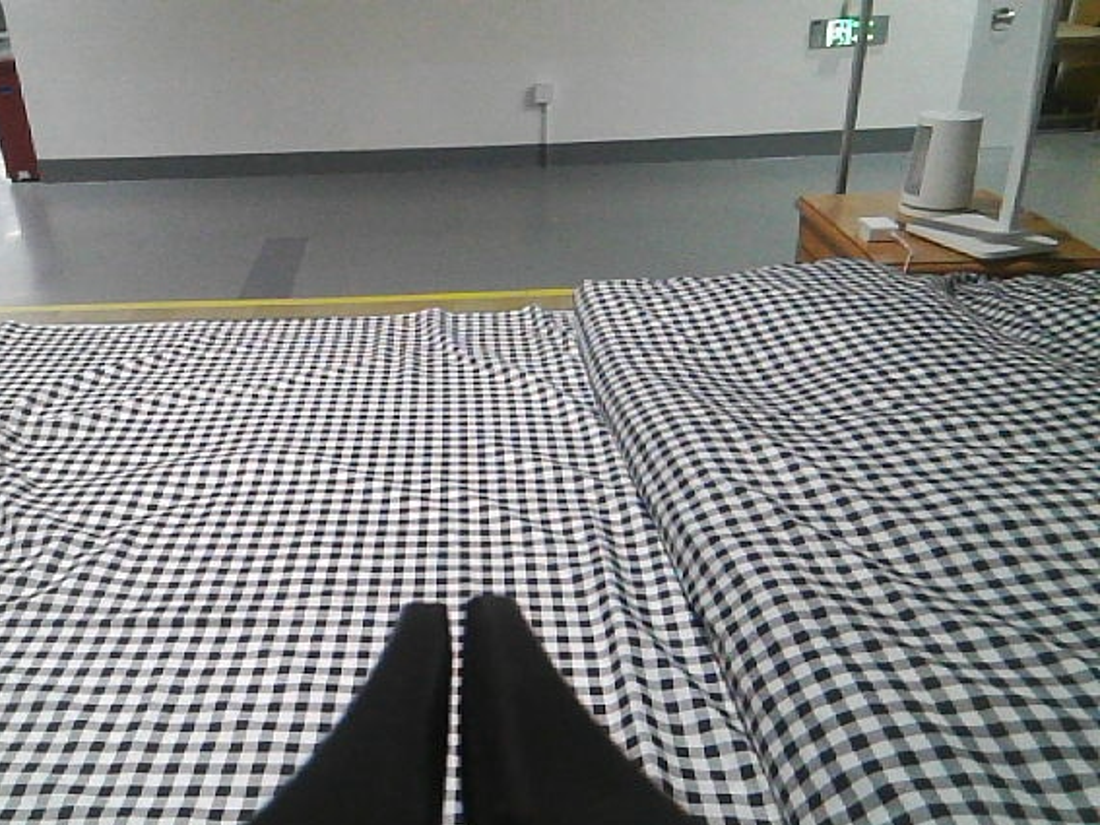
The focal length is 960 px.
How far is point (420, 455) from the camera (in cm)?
111.0
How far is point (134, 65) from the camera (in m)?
4.76
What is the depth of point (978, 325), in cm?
118.6
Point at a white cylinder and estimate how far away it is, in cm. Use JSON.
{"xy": [947, 134], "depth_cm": 185.9}
